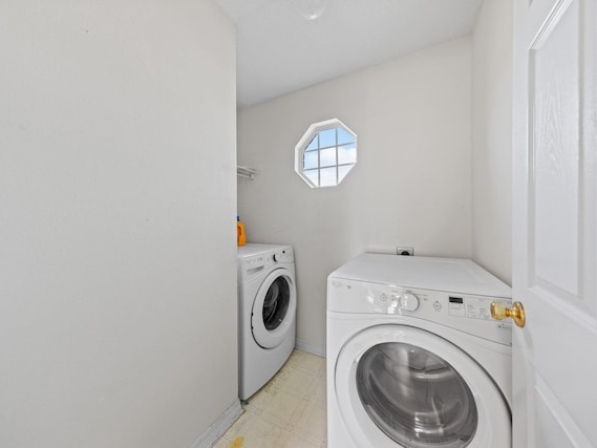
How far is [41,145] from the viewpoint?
2.20 feet

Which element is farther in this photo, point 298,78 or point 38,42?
point 298,78

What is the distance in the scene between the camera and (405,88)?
5.21ft

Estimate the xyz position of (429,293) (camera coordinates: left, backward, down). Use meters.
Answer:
(-0.49, -0.79, 0.26)

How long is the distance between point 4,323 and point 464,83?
93.8 inches

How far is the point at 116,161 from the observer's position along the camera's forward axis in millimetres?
832

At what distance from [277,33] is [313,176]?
3.47ft

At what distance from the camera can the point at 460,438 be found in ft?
2.56

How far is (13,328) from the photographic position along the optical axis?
2.06 feet

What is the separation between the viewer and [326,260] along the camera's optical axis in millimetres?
1888

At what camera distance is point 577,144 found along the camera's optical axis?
36 cm

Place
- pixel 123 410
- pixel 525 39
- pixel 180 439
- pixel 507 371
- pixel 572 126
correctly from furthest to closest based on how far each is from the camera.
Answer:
pixel 180 439 → pixel 123 410 → pixel 507 371 → pixel 525 39 → pixel 572 126

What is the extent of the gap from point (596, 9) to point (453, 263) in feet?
3.90

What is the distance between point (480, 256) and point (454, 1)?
1.45 metres

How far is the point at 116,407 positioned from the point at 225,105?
4.76 ft

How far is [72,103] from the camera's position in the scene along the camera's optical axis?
2.40 ft

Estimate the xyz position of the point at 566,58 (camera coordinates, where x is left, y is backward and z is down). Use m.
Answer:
(-0.51, -0.39, -0.31)

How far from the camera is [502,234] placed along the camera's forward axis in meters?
0.96

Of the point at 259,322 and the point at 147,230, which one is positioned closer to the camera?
the point at 147,230

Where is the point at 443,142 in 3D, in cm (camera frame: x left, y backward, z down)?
(-101, -148, -57)

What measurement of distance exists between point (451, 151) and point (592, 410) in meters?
1.51

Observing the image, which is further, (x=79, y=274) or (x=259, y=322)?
(x=259, y=322)

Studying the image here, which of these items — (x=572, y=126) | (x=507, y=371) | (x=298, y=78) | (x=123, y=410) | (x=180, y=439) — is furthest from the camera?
(x=298, y=78)
